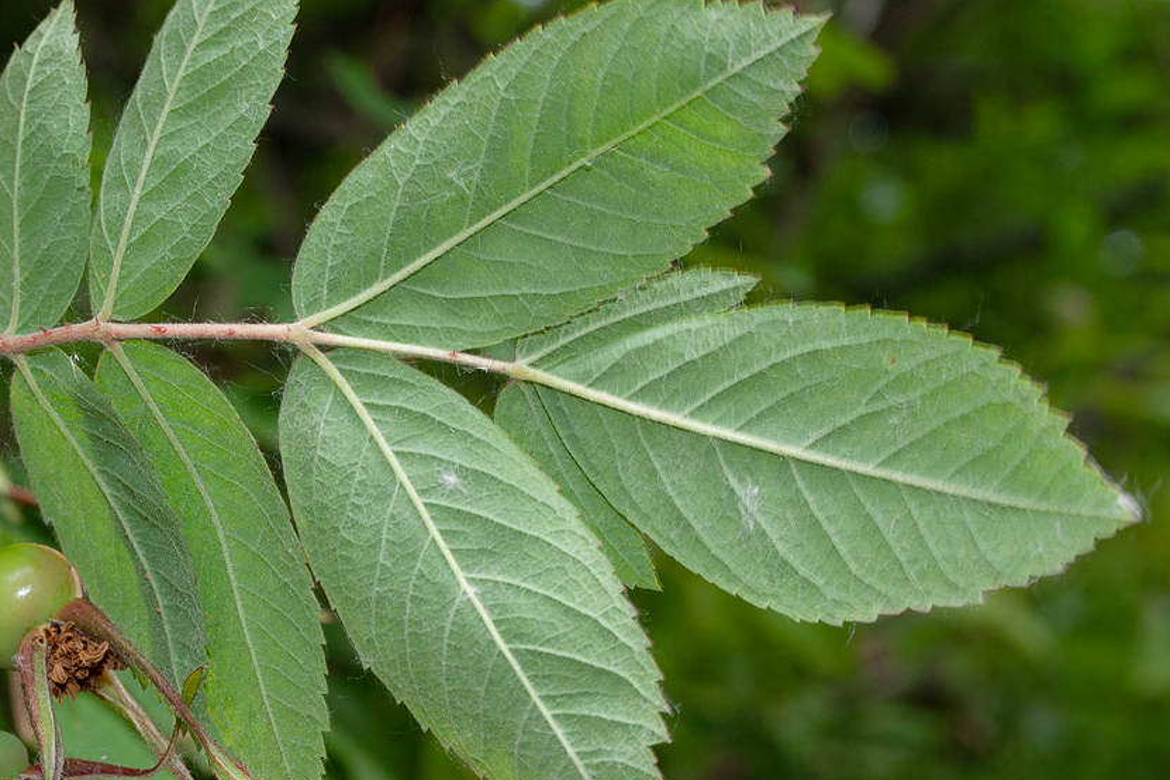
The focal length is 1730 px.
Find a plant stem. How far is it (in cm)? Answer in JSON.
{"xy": [134, 332], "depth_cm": 12.8}
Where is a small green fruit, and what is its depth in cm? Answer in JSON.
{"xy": [14, 597], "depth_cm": 12.1}
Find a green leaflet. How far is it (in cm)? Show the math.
Pixel: (831, 458)
Edge pixels: (546, 401), (1135, 518)
Apparent size = sqrt((1135 - 546)^2 + (518 - 401)^2) = 601 px
Real size: about 4.2 cm
Depth = focal length * real size / apparent size = 1730 * 4.2 / 601 = 12.1 cm
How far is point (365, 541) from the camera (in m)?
0.123
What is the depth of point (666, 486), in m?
0.125
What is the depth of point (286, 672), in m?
0.125
